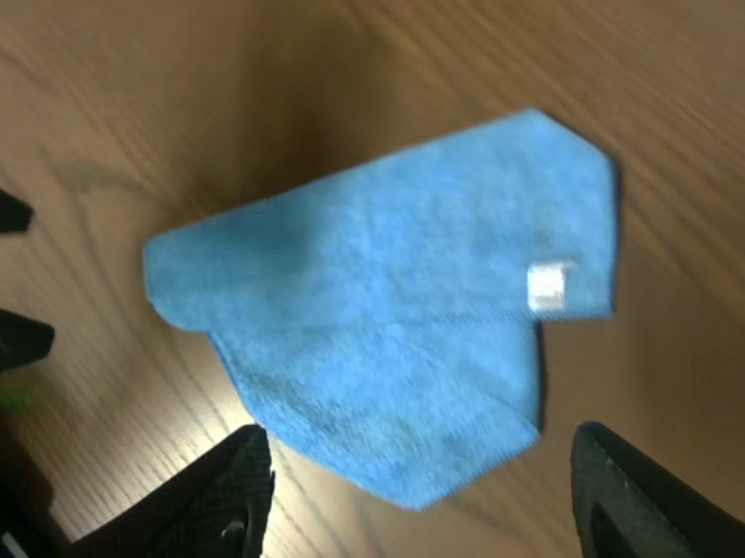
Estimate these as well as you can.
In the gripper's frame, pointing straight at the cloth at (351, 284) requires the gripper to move down.
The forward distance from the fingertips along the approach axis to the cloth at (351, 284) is 0.220 meters.
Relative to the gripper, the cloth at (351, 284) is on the left.
